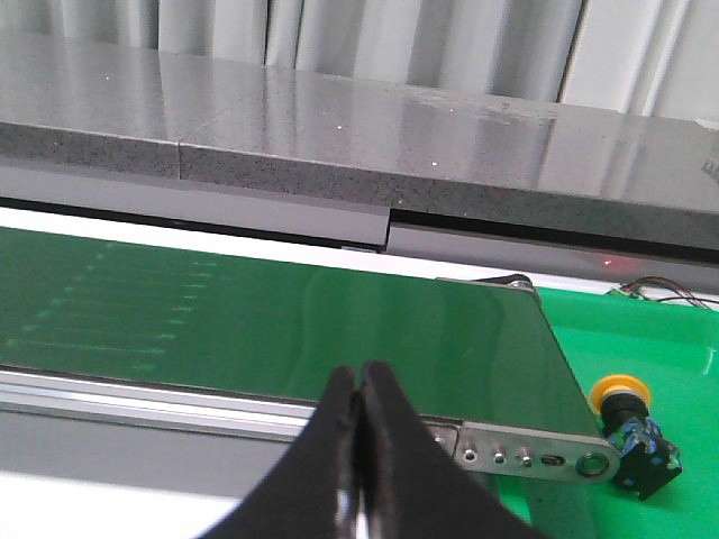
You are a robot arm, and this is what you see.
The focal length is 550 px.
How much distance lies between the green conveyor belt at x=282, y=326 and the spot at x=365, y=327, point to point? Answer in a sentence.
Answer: The distance of the green conveyor belt at x=282, y=326 from the spot at x=365, y=327 is about 0.052 meters.
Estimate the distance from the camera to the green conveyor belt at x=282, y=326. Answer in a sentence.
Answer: The green conveyor belt at x=282, y=326 lies at roughly 0.336 meters from the camera.
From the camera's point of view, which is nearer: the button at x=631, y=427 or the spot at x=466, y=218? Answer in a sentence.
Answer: In this photo, of the button at x=631, y=427 and the spot at x=466, y=218, the one closer to the camera is the button at x=631, y=427.
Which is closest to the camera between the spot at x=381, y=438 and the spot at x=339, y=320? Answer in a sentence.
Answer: For the spot at x=381, y=438 versus the spot at x=339, y=320, closer to the camera is the spot at x=381, y=438.
